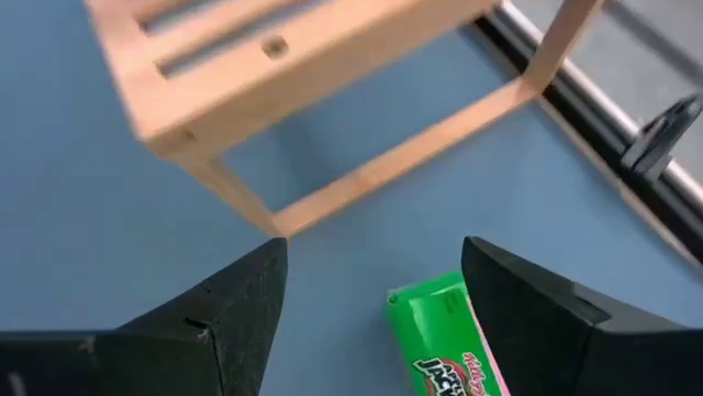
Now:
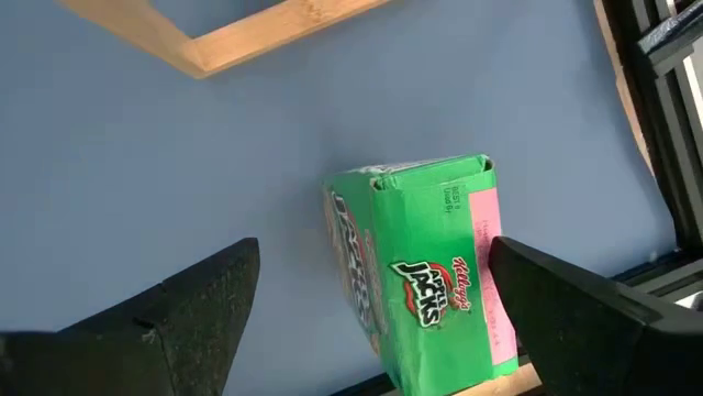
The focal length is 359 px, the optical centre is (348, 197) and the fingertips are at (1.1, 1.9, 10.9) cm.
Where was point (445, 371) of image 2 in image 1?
out of view
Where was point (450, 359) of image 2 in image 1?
out of view
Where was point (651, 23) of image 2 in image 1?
[626, 147]
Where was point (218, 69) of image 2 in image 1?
[292, 233]
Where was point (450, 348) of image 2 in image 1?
out of view
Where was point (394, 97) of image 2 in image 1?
[437, 232]
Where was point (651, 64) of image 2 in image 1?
[641, 173]
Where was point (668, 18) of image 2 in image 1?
[635, 141]
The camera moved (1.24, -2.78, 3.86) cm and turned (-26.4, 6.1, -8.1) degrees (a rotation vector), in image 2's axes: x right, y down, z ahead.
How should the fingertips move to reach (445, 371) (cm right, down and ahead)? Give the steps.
In image 1: out of view, so can't triangulate
Estimated depth: about 11.0 cm
Right of the camera = (x - centre x) * depth / focal length = (445 - 348) * 11.0 / 359 = 3.0 cm
Down from the camera = (y - centre y) * depth / focal length = (371 - 197) * 11.0 / 359 = 5.3 cm
Offset = (right, down, depth) - fingertips = (3.0, 5.3, 11.0) - (1.1, 1.9, 10.9) = (1.9, 3.4, 0.1) cm
Between the fingers? no
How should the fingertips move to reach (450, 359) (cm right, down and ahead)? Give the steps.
In image 1: out of view, so can't triangulate
Estimated depth: about 11.0 cm
Right of the camera = (x - centre x) * depth / focal length = (450 - 348) * 11.0 / 359 = 3.1 cm
Down from the camera = (y - centre y) * depth / focal length = (359 - 197) * 11.0 / 359 = 5.0 cm
Offset = (right, down, depth) - fingertips = (3.1, 5.0, 11.0) - (1.1, 1.9, 10.9) = (2.0, 3.1, 0.1) cm
Between the fingers? no
